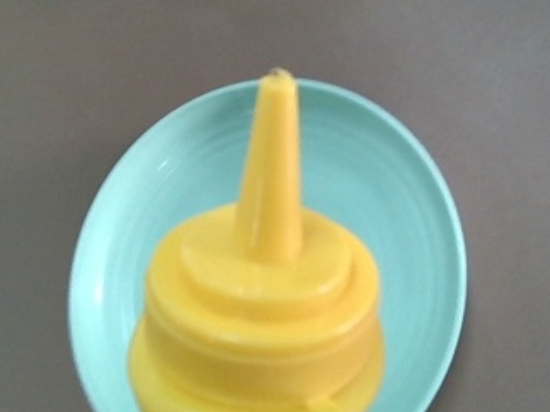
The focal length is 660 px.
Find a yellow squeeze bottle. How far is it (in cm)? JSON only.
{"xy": [261, 322], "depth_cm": 9.8}
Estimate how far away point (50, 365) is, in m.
0.358
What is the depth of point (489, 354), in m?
0.293
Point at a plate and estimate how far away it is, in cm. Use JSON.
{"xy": [370, 177], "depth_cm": 32.2}
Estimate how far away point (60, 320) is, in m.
0.364
